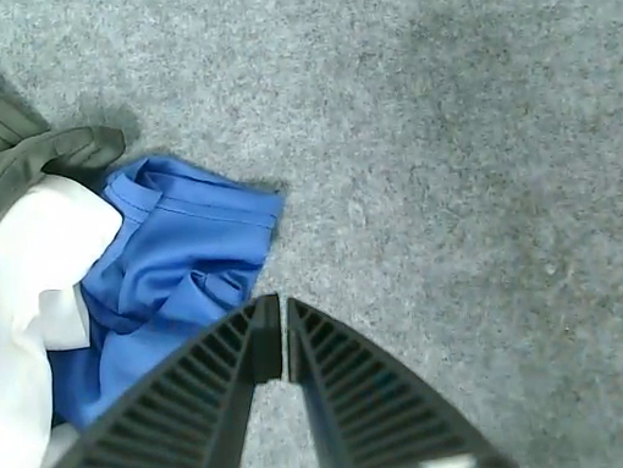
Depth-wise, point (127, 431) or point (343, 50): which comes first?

point (127, 431)

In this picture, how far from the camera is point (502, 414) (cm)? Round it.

roughly 27 cm

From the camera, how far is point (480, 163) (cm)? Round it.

roughly 27 cm

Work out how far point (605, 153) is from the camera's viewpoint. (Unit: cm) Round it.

roughly 27 cm

